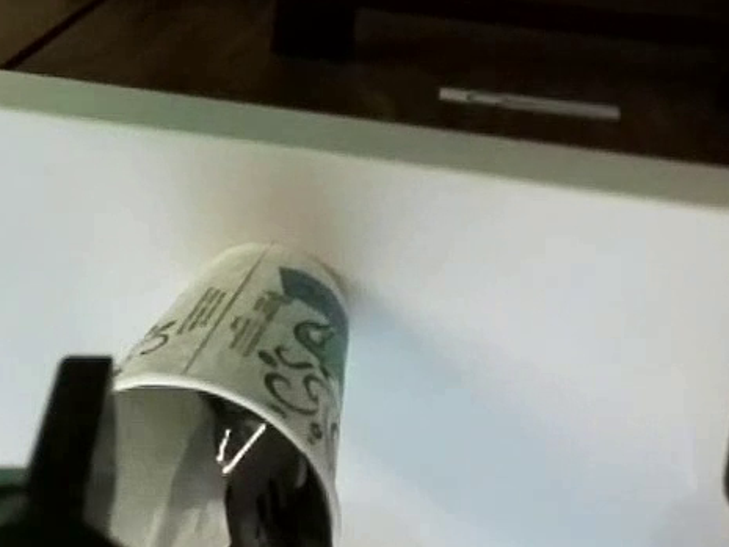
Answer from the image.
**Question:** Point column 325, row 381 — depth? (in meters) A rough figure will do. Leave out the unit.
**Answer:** 0.36

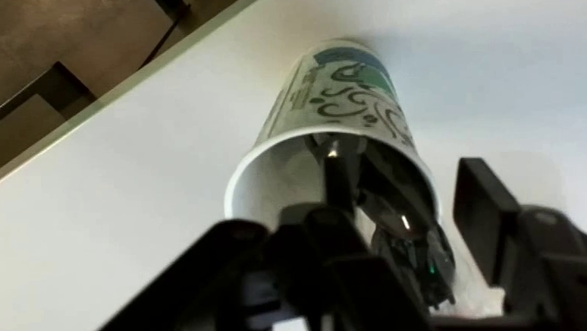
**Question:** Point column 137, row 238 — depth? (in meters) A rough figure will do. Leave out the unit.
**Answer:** 0.41

